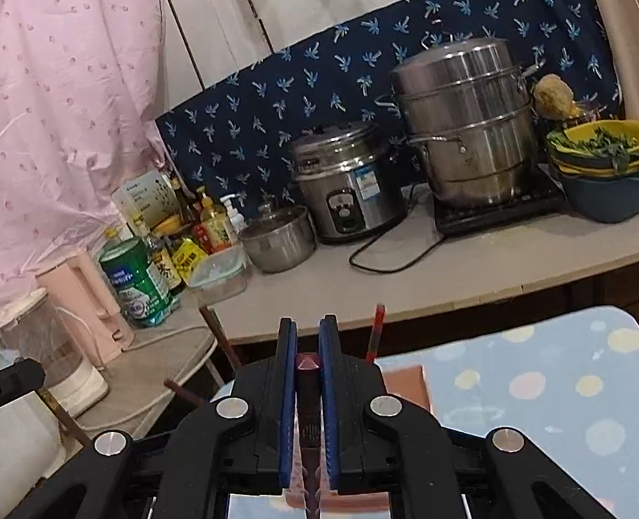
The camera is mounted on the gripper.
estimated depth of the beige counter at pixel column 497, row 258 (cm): 64.9
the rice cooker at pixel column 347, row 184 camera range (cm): 87.0
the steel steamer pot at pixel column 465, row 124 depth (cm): 65.7
